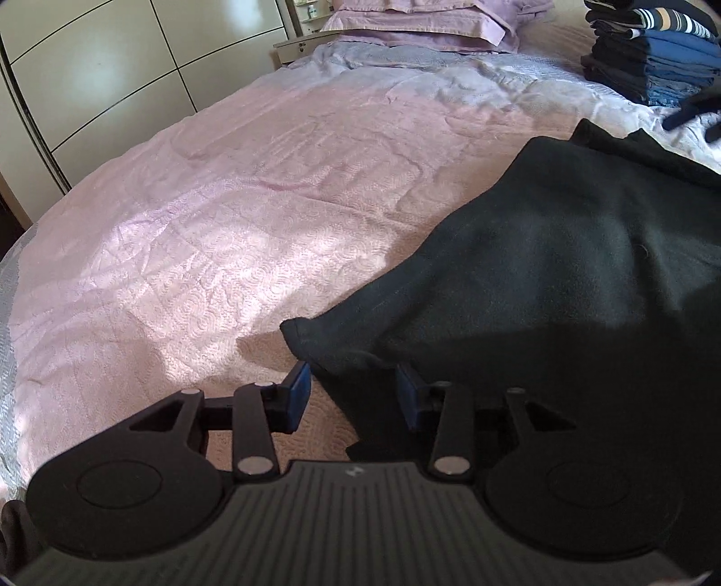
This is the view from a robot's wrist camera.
Distance of the point at 431,295 from the lens in cm? Leave out the unit.
Answer: 21.0
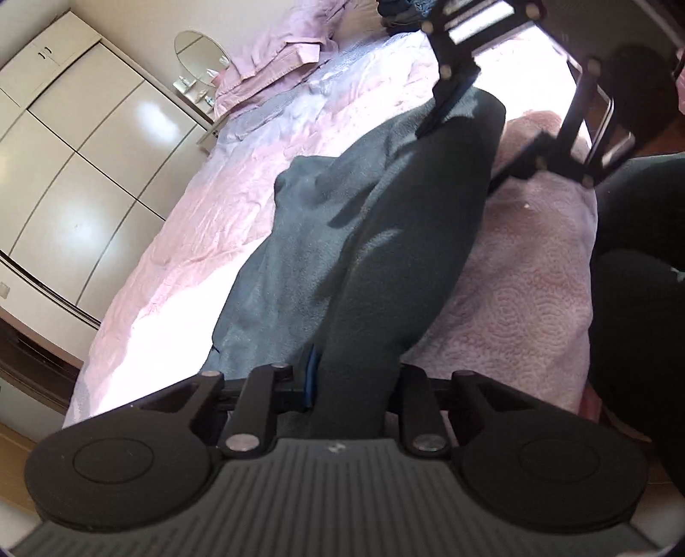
Distance of the point at 440,327 from the lens in cm? Leave out the unit.
Answer: 16.9
